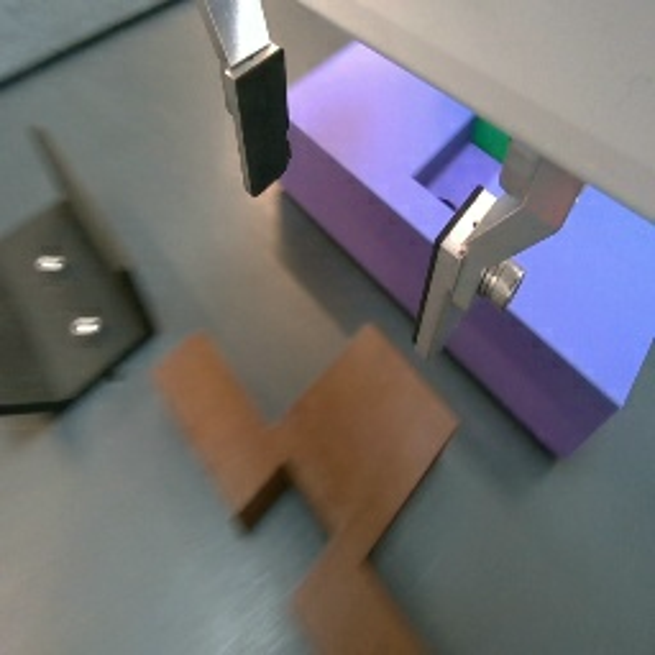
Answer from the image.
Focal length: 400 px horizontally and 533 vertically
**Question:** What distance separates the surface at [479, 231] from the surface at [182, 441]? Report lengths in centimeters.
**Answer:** Estimated: 17.7 cm.

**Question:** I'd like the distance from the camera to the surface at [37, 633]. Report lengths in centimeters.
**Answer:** I'd say 17.8 cm.

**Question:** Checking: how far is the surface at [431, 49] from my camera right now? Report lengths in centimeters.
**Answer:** Roughly 7.2 cm.

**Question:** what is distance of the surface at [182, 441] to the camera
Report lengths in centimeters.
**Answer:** 21.8 cm or so.

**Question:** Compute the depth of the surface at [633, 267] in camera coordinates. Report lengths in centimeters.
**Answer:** Somewhere near 20.5 cm.

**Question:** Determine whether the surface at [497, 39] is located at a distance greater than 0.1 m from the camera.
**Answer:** No

